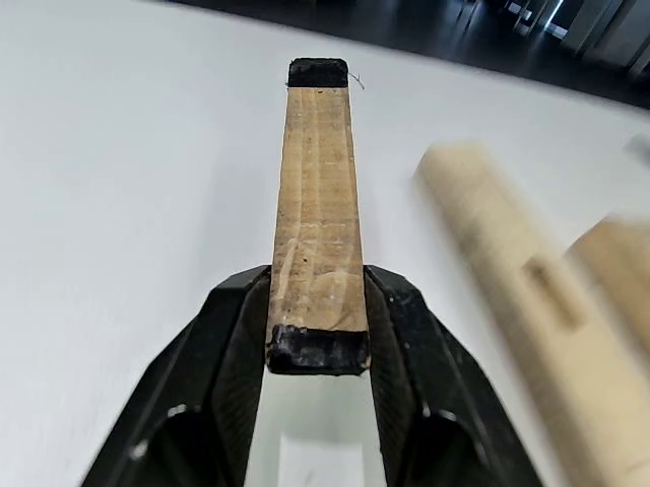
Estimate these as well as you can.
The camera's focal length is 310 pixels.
Q: How far back from the lens is the point at [222, 317]?
A: 67 mm, roughly.
Q: If I'm looking through this camera, how far away is the point at [620, 442]?
A: Approximately 95 mm.
Q: Need the closer of the point at [348, 451] and the point at [384, 441] to the camera.
A: The point at [384, 441], by the look of it.
Q: Who is nearer to the camera, the point at [330, 76] or the point at [215, 336]?
A: the point at [215, 336]
Q: Depth estimate for the point at [486, 354], please.
A: It's 128 mm away.
